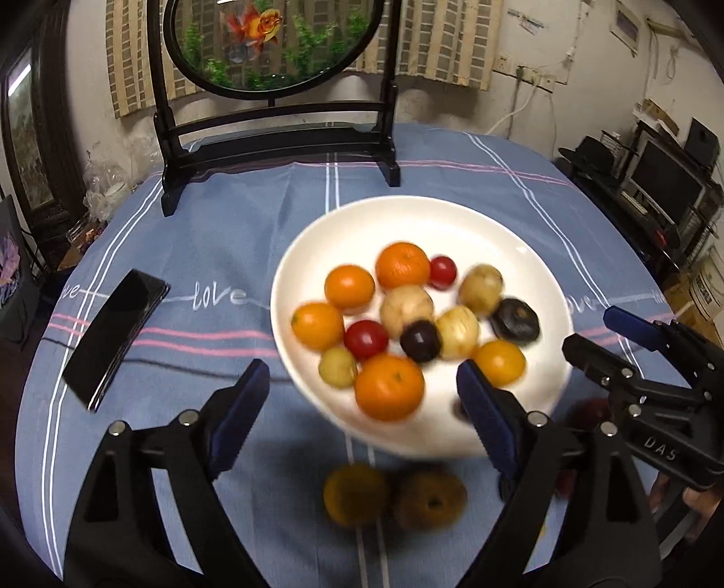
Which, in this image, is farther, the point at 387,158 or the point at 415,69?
the point at 415,69

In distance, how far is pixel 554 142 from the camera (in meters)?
0.946

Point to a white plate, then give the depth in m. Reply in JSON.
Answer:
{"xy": [407, 217], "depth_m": 0.285}

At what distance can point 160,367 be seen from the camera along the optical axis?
0.178 meters

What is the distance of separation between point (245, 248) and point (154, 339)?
0.424 ft

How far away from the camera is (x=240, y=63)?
10.06 inches

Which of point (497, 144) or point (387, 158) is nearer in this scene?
point (387, 158)

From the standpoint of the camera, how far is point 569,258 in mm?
283

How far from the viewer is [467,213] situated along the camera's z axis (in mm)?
279

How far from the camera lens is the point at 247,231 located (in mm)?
283

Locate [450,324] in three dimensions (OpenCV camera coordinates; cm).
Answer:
(6.0, 2.6, 18.1)

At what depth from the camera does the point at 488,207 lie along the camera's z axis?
340 millimetres

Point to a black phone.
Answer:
(115, 330)

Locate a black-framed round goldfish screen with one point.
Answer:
(271,45)

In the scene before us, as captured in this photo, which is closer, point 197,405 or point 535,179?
point 197,405

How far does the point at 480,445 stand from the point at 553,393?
69mm

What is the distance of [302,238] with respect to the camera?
0.235 meters

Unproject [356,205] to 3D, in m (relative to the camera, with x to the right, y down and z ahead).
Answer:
(-0.005, -0.081, 0.271)

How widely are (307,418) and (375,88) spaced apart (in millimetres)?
1037

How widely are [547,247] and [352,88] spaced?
0.880 meters
